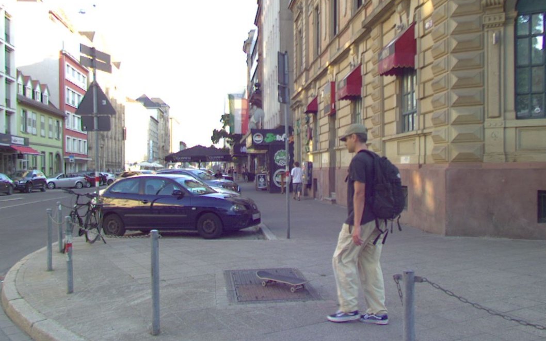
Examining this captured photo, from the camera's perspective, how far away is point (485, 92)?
9340 millimetres

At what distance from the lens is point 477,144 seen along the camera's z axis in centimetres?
939

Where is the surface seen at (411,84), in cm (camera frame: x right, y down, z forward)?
(313, -191, 1190)

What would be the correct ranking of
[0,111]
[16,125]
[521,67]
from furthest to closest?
[16,125]
[0,111]
[521,67]

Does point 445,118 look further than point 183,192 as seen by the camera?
No

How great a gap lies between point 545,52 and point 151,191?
840cm

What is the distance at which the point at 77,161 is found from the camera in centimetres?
6648

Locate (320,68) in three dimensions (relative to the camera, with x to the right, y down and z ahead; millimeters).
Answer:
(1970, -4105, 21517)

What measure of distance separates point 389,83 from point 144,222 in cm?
684

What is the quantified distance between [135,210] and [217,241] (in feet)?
7.78

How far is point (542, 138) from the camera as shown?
8.99 m

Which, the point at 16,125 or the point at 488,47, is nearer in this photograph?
the point at 488,47

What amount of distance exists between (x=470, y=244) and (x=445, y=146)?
1959 mm

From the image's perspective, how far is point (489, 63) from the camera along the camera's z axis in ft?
30.4

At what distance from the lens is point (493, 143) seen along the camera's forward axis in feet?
30.5

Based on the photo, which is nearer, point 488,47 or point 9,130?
point 488,47

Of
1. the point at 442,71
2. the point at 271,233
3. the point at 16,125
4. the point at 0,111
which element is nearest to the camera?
the point at 442,71

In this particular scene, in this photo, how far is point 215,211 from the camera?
10952 millimetres

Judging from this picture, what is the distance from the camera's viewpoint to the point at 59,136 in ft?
199

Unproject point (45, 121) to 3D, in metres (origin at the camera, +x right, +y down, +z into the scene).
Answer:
(-25.18, -5.28, 55.65)

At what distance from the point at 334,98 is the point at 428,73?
8.11 metres

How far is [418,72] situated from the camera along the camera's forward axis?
36.6 feet

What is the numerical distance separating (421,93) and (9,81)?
45011mm
